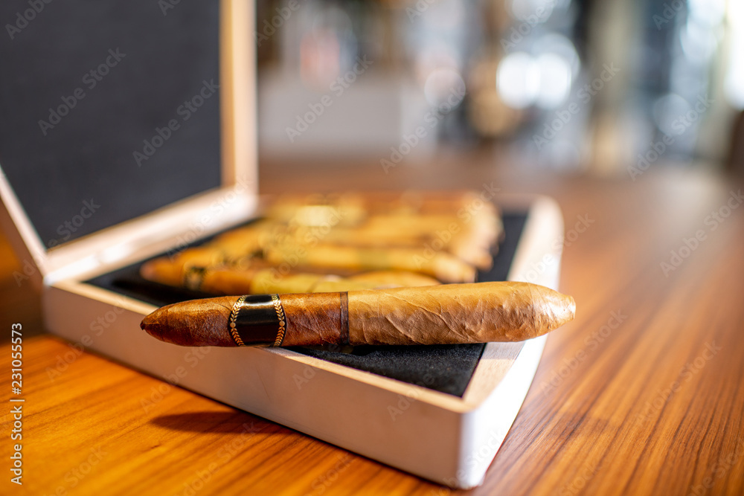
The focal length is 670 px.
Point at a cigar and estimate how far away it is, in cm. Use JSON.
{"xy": [367, 317], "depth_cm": 24.2}
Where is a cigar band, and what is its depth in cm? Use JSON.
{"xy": [257, 320], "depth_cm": 23.7}
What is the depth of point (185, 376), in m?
0.271
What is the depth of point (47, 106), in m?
0.358
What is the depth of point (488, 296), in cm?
24.3
